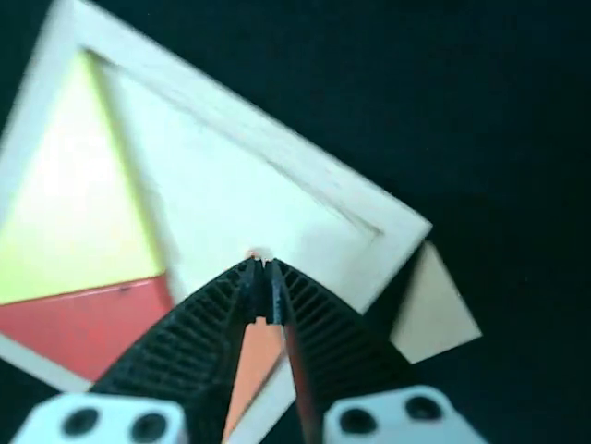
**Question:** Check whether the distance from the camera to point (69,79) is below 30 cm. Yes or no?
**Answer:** yes

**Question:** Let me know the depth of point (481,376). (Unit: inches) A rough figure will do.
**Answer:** 6 in

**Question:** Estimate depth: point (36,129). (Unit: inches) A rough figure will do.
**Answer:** 5 in

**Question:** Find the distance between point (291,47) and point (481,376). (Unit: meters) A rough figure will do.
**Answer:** 0.13 m

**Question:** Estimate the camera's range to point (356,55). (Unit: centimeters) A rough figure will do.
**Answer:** 12 cm

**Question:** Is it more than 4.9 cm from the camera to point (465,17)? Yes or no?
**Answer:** yes

